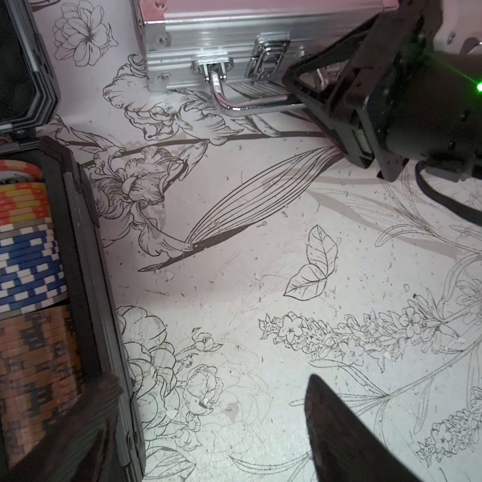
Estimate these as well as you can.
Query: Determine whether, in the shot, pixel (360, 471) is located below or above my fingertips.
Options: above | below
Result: below
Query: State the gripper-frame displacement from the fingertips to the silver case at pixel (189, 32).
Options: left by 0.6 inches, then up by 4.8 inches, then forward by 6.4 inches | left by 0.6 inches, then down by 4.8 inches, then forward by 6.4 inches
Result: left by 0.6 inches, then up by 4.8 inches, then forward by 6.4 inches
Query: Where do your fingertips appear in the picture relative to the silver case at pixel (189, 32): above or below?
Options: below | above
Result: below
